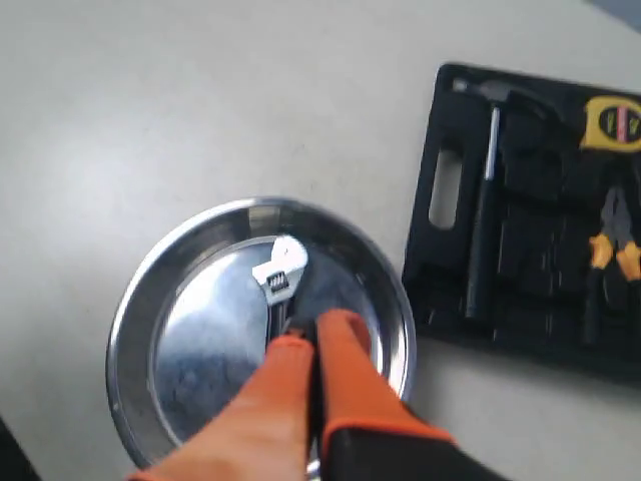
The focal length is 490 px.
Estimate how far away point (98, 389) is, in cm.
40.6
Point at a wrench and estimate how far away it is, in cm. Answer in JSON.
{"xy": [279, 279], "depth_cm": 42.4}
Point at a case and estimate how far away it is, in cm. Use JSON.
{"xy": [427, 271], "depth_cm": 42.1}
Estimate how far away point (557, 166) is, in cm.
47.0
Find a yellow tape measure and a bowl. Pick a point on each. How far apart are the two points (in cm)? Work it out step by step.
Yellow tape measure: at (613, 121), depth ≈ 47.9 cm
Bowl: at (125, 311), depth ≈ 39.5 cm
Difference across the image ≈ 46.7 cm
Depth difference = 47.9 - 39.5 = 8.4 cm
Straight-line distance = √(difference across the image² + depth difference²) = √(46.7² + 8.4²) = 47.4 cm
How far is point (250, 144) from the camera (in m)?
0.514
